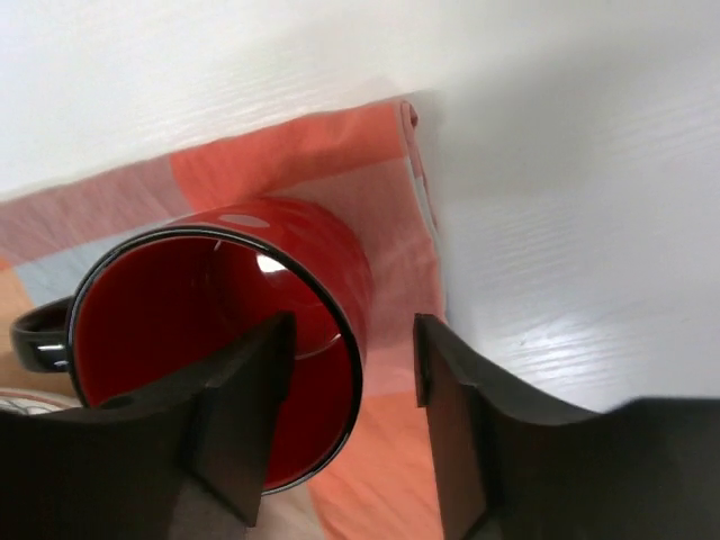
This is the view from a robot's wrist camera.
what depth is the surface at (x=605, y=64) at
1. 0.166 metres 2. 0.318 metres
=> 1.
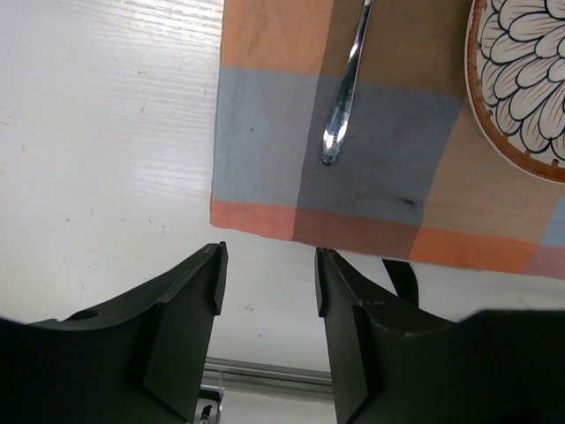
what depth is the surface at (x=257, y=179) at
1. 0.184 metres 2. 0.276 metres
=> 2.
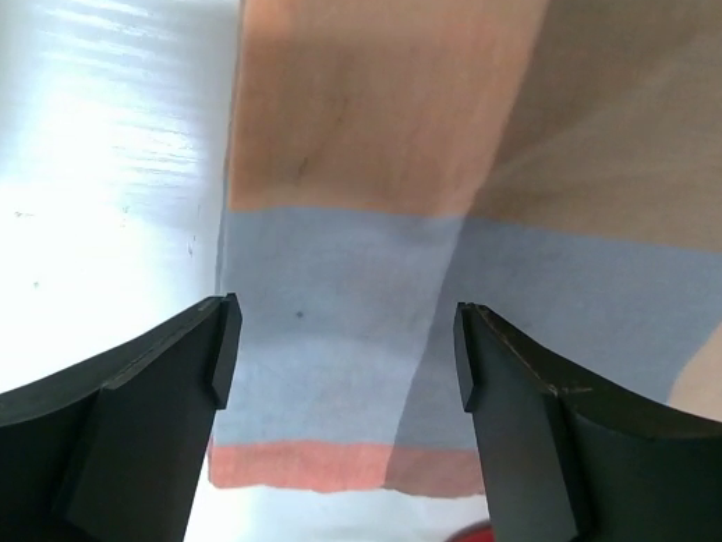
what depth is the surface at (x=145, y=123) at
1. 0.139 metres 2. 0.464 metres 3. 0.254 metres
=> 1.
